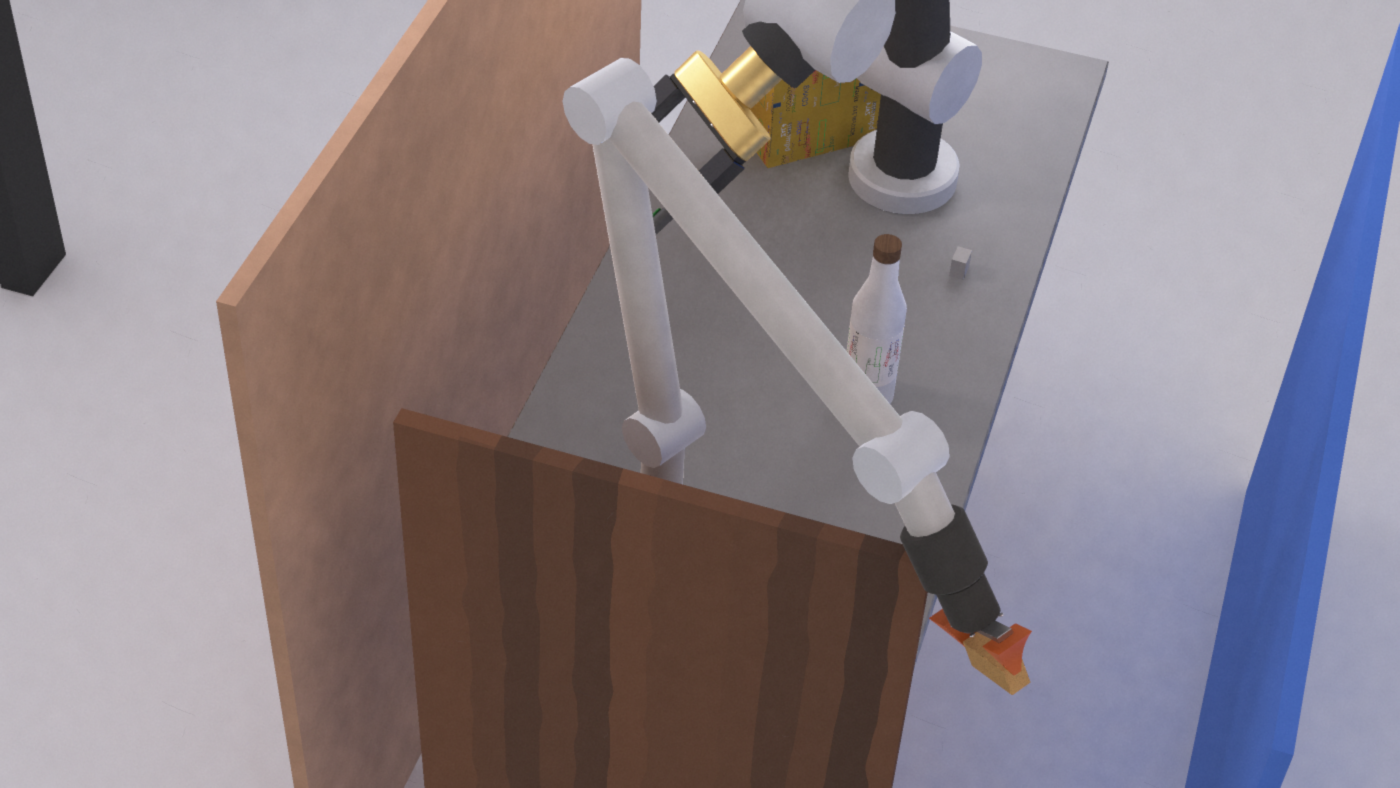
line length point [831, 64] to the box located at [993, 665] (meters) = 0.62
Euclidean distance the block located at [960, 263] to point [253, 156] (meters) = 1.71
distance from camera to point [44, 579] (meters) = 3.27
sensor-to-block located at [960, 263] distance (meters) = 2.68
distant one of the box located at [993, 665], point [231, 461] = point [231, 461]
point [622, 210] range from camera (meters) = 2.08
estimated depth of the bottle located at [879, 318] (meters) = 2.43
